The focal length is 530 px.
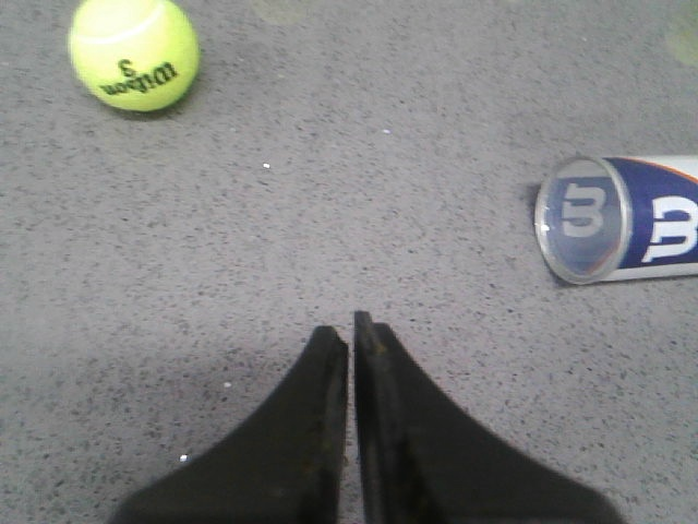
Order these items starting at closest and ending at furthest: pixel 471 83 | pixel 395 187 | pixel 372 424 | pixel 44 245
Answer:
pixel 372 424 → pixel 44 245 → pixel 395 187 → pixel 471 83

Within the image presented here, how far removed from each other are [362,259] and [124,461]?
15.8 centimetres

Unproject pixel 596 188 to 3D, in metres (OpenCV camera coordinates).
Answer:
(0.151, -0.030, 0.330)

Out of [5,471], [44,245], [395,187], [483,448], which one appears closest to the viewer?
[483,448]

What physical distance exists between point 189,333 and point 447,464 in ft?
0.766

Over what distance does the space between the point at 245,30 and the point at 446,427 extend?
36.5 cm

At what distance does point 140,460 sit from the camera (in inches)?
9.66

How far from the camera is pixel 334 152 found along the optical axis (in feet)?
1.140

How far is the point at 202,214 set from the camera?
1.011 ft

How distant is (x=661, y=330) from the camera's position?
33.3cm

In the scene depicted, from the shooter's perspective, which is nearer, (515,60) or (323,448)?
(323,448)

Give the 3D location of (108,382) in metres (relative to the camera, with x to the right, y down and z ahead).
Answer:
(-0.115, 0.069, 0.258)

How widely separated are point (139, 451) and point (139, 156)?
0.164 m

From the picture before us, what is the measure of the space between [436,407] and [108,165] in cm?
28.6

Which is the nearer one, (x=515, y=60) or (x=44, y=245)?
(x=44, y=245)

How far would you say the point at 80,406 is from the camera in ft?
0.822

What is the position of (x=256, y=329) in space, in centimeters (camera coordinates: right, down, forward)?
(-4.9, 4.8, 28.4)

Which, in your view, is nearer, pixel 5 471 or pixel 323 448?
pixel 323 448

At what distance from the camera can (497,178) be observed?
0.364m

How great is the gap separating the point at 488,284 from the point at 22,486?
25.6cm

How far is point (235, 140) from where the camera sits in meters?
0.336

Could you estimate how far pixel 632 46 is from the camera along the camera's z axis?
460 mm

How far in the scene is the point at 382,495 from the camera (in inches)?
3.10
